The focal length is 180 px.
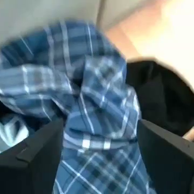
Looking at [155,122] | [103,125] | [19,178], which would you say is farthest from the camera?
[155,122]

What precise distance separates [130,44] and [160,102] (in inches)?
5.04

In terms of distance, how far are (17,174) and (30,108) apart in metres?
0.13

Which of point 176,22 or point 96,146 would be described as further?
point 176,22

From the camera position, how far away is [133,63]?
0.29 metres

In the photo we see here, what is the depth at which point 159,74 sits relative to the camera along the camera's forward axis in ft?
0.91

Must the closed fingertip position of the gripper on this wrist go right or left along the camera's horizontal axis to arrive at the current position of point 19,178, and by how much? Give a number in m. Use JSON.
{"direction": "left", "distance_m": 0.025}

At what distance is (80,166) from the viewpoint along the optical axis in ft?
0.54

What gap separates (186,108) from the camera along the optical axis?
0.937 ft

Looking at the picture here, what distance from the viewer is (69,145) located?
0.16 metres

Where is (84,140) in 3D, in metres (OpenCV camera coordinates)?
(-0.012, 0.039, 0.156)

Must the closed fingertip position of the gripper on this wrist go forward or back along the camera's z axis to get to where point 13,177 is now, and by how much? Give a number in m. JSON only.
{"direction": "back", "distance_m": 0.067}

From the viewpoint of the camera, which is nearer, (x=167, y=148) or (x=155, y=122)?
(x=167, y=148)

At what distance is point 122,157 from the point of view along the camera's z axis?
174 millimetres

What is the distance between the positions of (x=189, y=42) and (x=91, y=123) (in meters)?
0.29

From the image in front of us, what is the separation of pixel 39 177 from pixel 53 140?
0.061 feet

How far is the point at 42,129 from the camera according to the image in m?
0.08

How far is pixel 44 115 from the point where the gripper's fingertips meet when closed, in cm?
8.5

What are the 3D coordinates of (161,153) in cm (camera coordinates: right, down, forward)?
(2.9, 2.6, 8.1)

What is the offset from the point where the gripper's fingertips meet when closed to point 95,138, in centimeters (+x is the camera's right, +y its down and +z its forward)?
(-0.6, 1.9, 5.0)

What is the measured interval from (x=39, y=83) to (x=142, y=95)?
159 mm

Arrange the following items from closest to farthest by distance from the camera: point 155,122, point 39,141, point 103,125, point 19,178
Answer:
point 19,178
point 39,141
point 103,125
point 155,122

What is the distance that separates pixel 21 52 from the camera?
7.31 inches

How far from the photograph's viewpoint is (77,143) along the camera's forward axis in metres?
0.15

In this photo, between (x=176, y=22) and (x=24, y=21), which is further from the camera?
(x=176, y=22)

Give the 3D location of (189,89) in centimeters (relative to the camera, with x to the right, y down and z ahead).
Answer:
(15.3, -1.3, 29.6)
